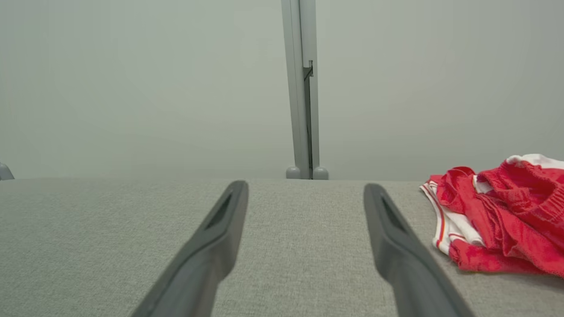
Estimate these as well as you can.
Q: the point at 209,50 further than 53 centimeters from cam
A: Yes
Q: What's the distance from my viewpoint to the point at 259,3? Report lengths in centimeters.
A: 63.0 centimeters.
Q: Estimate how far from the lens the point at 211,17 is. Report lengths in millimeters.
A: Roughly 663 millimeters.
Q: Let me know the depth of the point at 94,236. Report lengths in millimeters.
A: It's about 362 millimeters away.
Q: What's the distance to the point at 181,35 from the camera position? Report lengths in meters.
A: I'd say 0.694 meters.
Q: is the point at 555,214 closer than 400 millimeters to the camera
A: Yes
